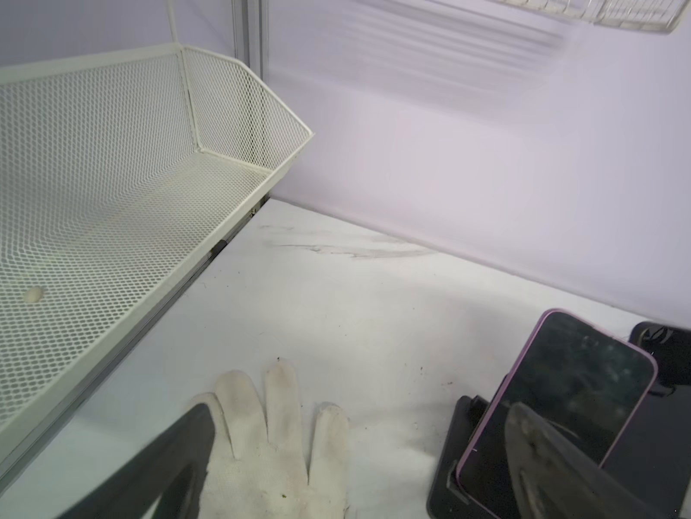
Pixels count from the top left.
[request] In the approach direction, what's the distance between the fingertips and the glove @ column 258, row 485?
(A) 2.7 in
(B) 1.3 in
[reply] A
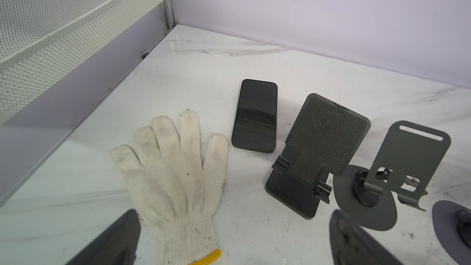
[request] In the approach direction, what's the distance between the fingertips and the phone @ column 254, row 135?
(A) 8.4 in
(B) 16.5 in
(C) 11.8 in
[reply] A
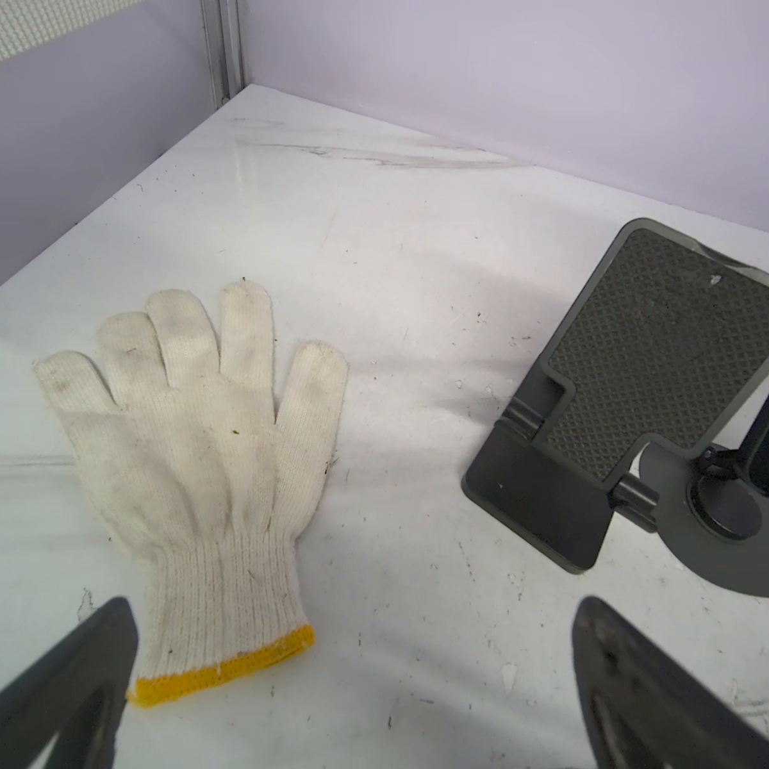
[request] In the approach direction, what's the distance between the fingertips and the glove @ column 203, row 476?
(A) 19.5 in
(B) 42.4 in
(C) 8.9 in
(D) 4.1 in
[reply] D
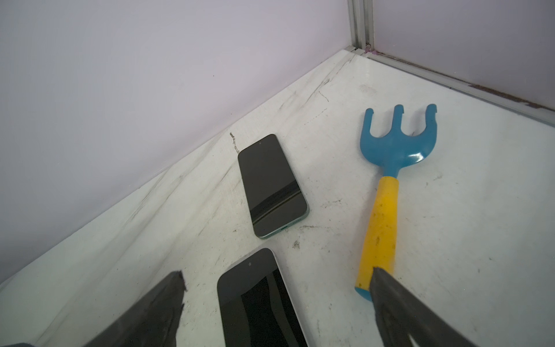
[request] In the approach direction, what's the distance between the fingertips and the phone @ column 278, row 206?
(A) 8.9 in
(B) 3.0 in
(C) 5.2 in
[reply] C
